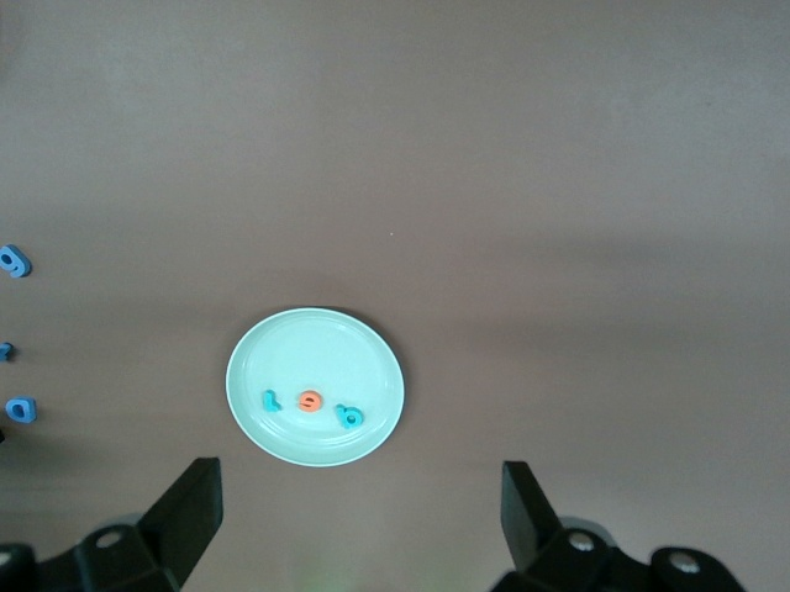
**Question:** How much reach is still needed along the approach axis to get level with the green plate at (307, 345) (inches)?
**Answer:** approximately 15 inches

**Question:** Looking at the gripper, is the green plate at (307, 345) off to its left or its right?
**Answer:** left

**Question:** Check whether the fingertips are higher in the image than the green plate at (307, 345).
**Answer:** no

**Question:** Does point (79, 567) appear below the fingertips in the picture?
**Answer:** yes

